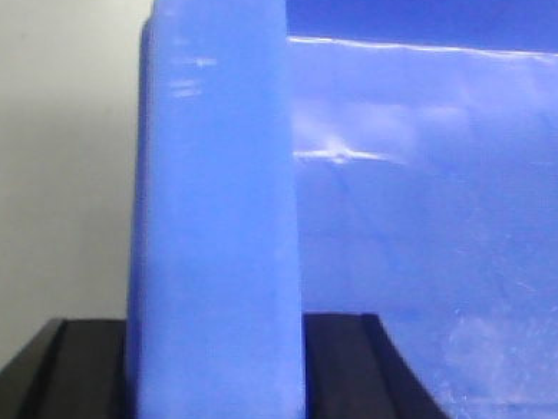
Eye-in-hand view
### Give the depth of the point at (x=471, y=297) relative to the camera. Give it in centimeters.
29.8 centimeters

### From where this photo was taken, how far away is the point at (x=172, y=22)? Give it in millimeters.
93 millimeters

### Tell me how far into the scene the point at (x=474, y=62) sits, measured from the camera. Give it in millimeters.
327 millimeters

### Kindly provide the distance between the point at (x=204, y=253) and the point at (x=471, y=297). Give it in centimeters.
23.1 centimeters

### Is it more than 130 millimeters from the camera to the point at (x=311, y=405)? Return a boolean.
false

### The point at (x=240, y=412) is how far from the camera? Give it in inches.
3.2 inches

